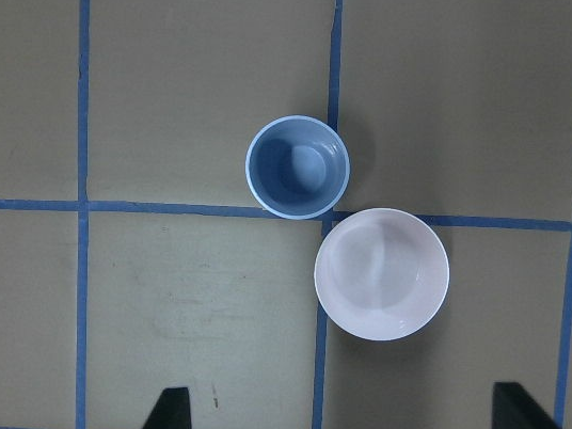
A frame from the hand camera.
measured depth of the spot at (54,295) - 50.1 cm.
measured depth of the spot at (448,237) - 47.4 cm.
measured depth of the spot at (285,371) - 49.4 cm.
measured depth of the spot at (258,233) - 48.5 cm.
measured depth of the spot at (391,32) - 46.2 cm.
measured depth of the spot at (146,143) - 48.4 cm.
